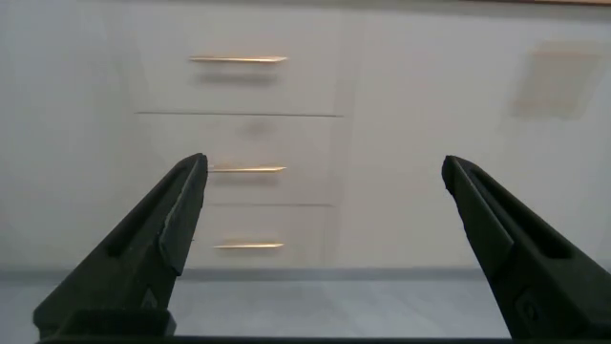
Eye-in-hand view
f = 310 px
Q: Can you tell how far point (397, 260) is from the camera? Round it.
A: 95 cm
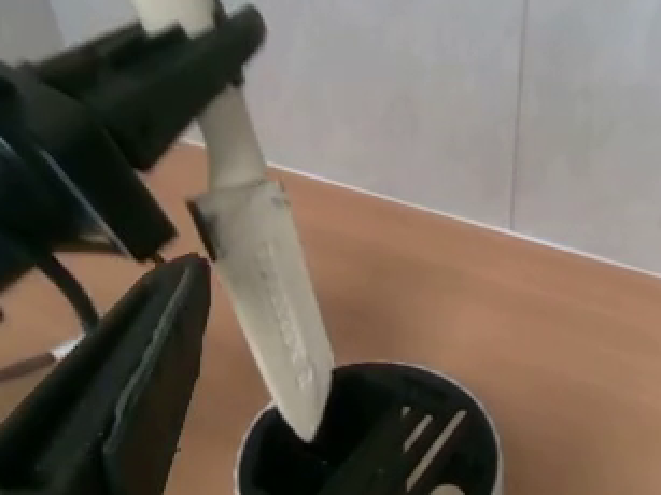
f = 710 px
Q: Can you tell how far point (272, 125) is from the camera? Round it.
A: 102 cm
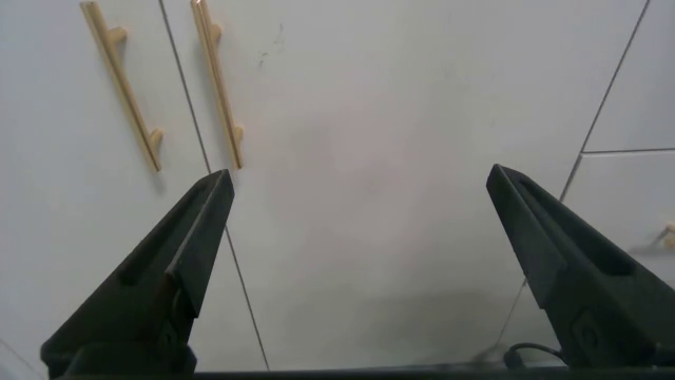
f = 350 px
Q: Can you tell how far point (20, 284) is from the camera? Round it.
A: 44 cm
